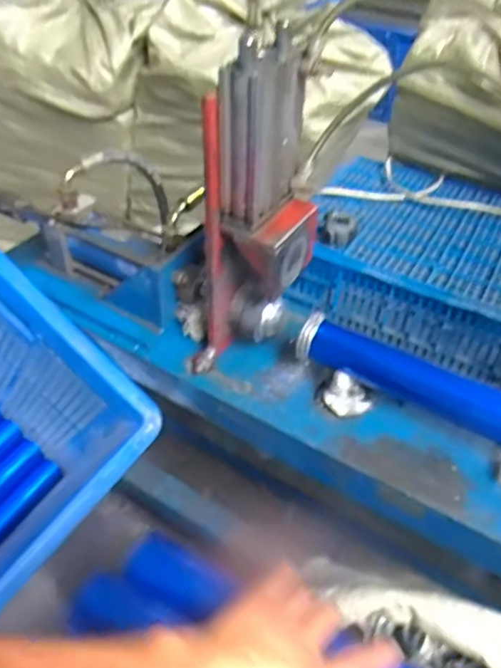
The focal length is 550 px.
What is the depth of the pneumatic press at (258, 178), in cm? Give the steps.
Edges: (254, 31), (240, 339)
True size ≈ 31.7 cm
Size in the image = √((254 − 240)² + (339 − 31)²) = 308 px
Distance from the camera = focal length × true size / size in the image = 550 × 31.7 / 308 = 56.6 cm
